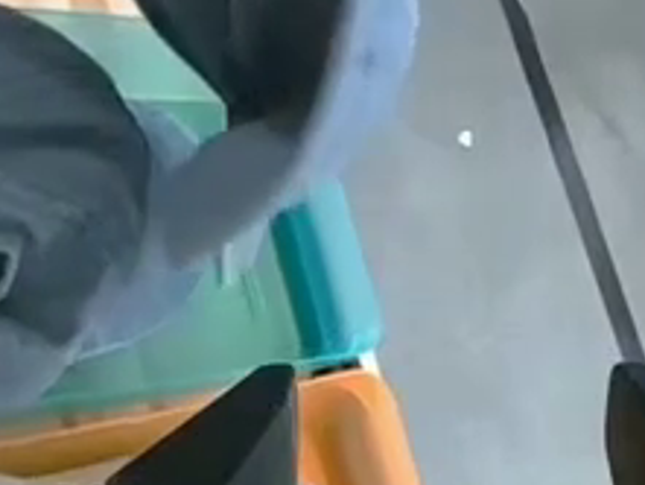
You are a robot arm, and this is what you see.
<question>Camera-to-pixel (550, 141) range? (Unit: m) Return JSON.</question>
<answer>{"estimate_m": 2.14}</answer>
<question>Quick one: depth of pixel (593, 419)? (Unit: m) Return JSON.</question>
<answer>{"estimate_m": 1.87}</answer>
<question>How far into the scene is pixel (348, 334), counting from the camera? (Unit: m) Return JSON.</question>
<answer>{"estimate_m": 0.49}</answer>
